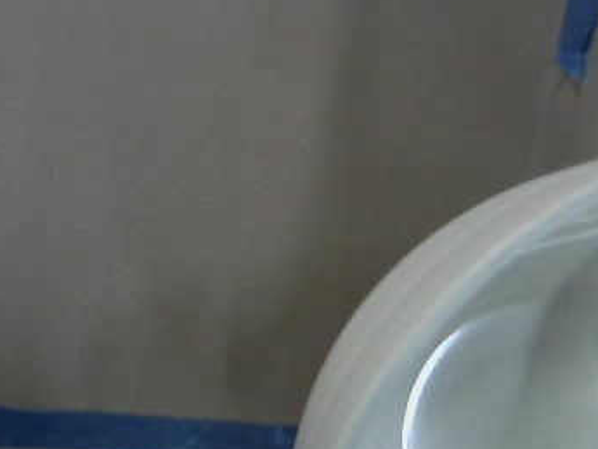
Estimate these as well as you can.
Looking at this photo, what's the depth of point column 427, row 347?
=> Judging by eye, point column 427, row 347 is 188 millimetres from the camera.
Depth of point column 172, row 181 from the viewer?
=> The depth of point column 172, row 181 is 178 millimetres.
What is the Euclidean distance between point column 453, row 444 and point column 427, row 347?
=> The estimated distance from point column 427, row 347 to point column 453, row 444 is 28 millimetres.
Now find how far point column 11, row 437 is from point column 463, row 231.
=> The distance of point column 463, row 231 from point column 11, row 437 is about 114 millimetres.
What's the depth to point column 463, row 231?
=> Measured from the camera, point column 463, row 231 is 190 millimetres away.
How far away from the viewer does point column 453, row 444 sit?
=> The distance from the camera to point column 453, row 444 is 199 millimetres.
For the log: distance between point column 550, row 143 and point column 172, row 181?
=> A string stretched from point column 550, row 143 to point column 172, row 181 would measure 92 millimetres.
